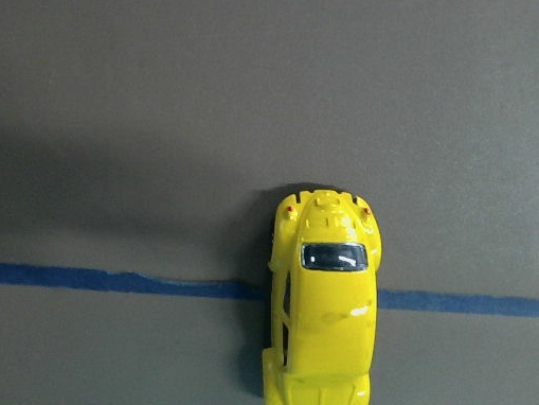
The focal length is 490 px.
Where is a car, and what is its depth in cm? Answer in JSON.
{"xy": [326, 253], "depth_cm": 19.3}
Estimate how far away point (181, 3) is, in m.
0.207
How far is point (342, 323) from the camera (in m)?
0.188
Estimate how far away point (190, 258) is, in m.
0.224
